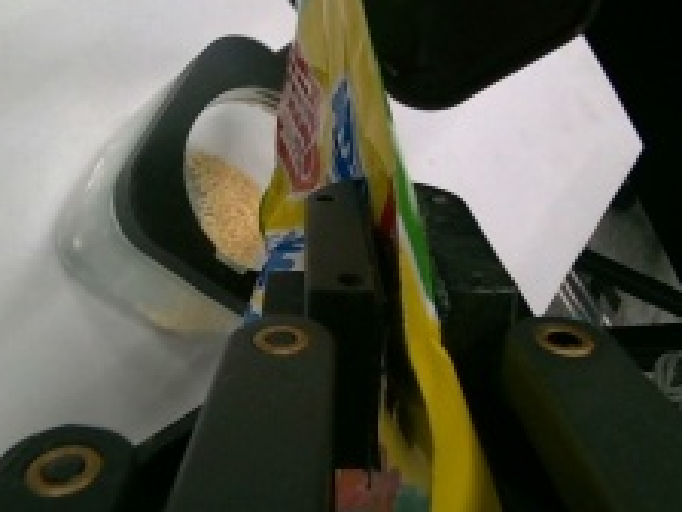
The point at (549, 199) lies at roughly 41.3cm from the camera.
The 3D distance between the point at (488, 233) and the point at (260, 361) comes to 32.0cm.
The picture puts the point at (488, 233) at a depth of 37.7cm.
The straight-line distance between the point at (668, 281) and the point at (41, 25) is 161.8cm.
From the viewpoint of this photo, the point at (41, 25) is 24.0cm away.
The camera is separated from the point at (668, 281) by 158.8cm.
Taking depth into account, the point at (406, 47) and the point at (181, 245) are 9.2cm apart.
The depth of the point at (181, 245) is 17.8cm.
